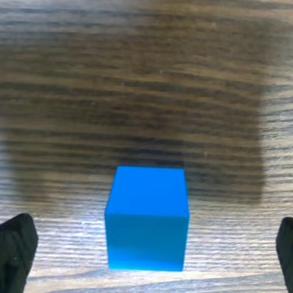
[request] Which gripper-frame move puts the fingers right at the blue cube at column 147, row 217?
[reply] 2 mm left, 19 mm up and 13 mm back
